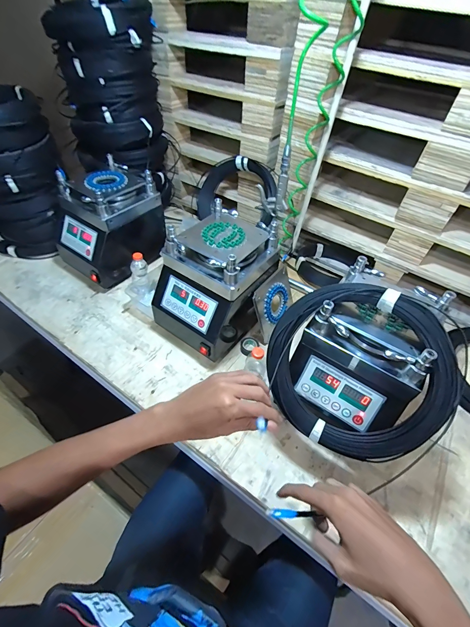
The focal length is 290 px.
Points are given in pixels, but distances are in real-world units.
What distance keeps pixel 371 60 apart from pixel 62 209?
941 millimetres

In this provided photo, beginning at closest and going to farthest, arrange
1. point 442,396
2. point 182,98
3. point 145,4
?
point 442,396 < point 145,4 < point 182,98

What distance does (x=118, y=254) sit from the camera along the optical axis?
1.01m

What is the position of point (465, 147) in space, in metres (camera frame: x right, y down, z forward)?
(0.580, -0.417, 0.739)

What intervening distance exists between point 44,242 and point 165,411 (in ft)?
2.99

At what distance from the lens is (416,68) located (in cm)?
70.9

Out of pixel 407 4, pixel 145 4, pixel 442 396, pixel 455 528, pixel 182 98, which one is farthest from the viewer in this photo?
pixel 182 98

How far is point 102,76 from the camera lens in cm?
94.0

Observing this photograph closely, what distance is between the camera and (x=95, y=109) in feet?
3.28

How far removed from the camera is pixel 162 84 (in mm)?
1115

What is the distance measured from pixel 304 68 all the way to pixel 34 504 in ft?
3.78

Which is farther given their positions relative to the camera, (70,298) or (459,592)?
(70,298)

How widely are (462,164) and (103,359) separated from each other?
3.468ft

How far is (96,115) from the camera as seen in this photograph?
100.9cm

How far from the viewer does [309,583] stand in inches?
21.55

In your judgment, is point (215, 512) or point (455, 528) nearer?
point (455, 528)

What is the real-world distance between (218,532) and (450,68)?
153.4cm

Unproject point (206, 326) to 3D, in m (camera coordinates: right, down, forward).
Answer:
(-0.068, 0.031, 0.702)

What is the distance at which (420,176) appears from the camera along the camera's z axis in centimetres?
82.1

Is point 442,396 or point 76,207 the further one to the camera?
point 76,207

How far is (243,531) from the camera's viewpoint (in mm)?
1176

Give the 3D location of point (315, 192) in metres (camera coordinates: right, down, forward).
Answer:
(0.276, -0.418, 1.016)

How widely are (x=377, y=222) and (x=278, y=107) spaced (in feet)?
1.63
